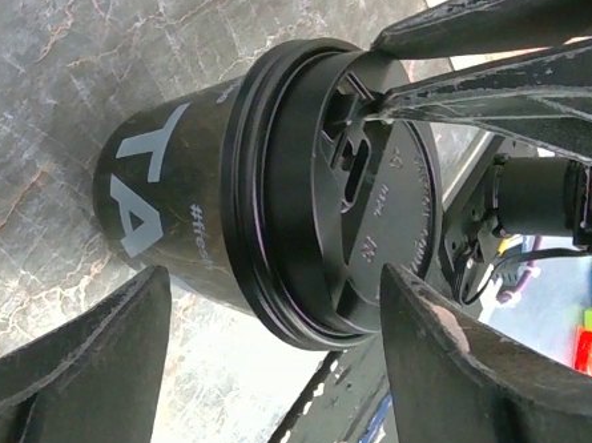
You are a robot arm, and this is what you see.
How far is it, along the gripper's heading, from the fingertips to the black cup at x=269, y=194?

Roughly 8 mm ahead of the tips.

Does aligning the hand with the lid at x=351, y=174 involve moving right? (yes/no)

Yes

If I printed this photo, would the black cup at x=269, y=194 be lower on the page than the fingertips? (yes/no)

No.

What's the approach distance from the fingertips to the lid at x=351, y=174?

Approximately 20 mm.

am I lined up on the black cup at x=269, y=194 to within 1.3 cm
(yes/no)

No

